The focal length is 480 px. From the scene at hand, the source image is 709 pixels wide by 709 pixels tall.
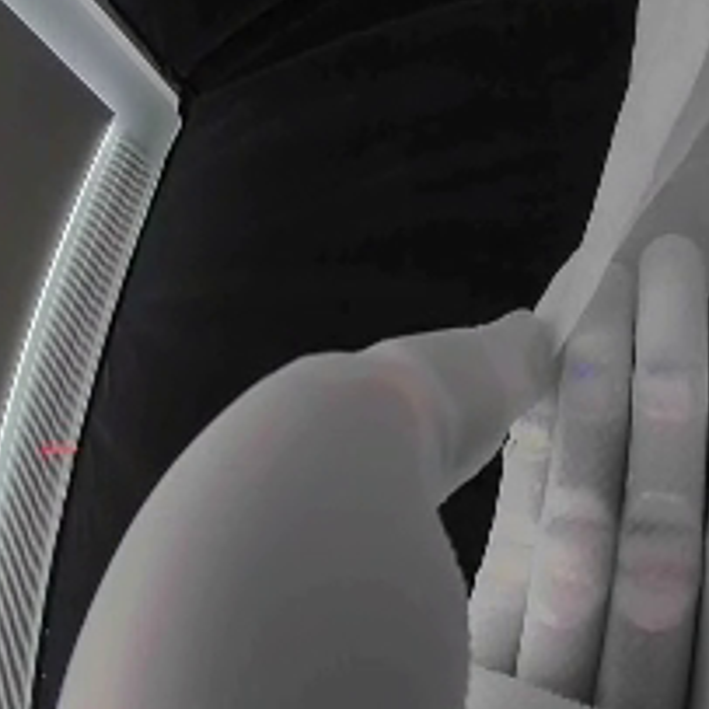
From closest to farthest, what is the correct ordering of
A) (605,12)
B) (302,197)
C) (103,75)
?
(605,12) < (302,197) < (103,75)

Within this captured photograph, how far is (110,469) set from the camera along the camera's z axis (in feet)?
3.831

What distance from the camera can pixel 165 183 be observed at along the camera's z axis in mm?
1503

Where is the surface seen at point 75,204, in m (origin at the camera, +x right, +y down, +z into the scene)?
(-0.848, -0.384, 1.313)

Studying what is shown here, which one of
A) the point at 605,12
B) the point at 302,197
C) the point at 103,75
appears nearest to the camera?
the point at 605,12

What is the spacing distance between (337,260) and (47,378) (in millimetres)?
931

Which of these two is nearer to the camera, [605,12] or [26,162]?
[605,12]

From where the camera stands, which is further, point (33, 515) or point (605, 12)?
point (33, 515)

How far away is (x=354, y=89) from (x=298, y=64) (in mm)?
283

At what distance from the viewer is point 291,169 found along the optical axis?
1.106m

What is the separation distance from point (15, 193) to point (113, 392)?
21.42 inches

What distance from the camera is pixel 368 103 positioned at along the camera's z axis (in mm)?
1030

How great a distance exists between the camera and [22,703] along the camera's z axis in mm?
1038

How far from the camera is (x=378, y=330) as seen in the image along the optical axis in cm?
80.1

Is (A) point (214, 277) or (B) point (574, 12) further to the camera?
(A) point (214, 277)

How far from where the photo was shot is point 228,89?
1470 millimetres

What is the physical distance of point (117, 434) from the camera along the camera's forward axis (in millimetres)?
1196

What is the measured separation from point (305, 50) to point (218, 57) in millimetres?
384

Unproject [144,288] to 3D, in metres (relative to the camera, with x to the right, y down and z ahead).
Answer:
(-0.620, -0.169, 1.350)

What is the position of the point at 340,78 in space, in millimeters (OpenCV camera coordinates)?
(-45, -548, 1123)

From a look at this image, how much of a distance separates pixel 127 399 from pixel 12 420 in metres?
0.350

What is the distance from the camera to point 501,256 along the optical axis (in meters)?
0.724

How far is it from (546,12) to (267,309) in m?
0.755
